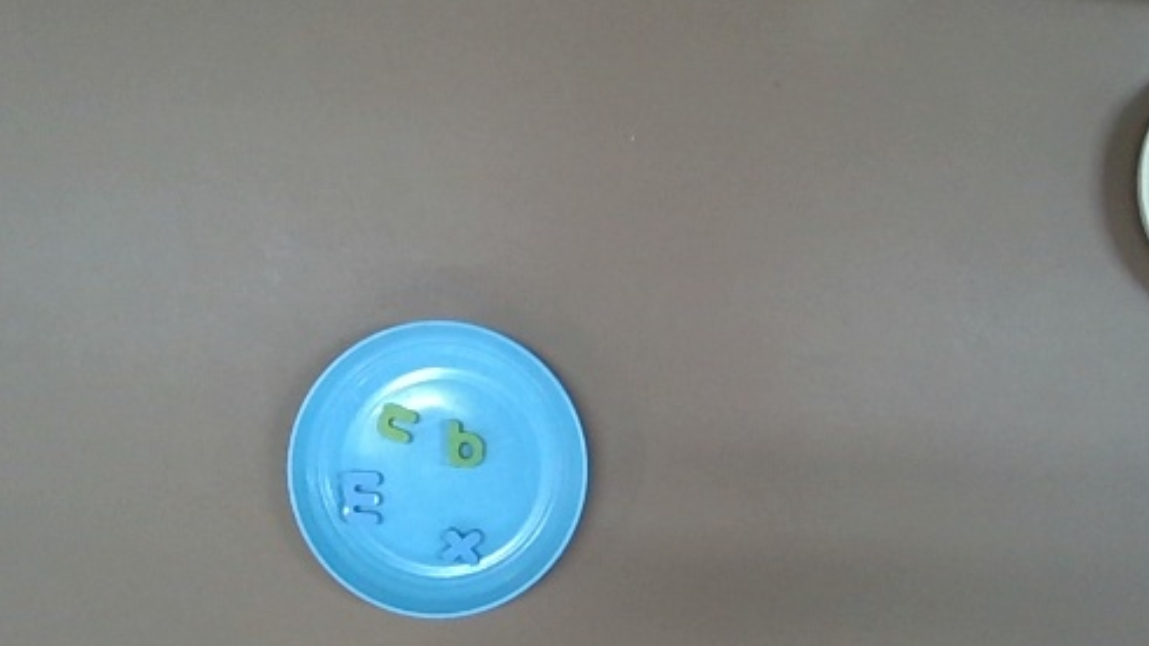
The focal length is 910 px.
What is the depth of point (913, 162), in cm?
64.7
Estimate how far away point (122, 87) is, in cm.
61.6
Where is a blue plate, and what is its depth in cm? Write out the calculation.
Pixel: (513, 417)
Edges: (331, 363), (543, 575)
Size in the image = sqrt((543 - 331)**2 + (575 - 363)**2) = 300 px
Actual size ~ 20.1 cm
Distance = focal length * actual size / size in the image = 910 * 20.1 / 300 = 61.0 cm
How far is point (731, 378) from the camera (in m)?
0.641
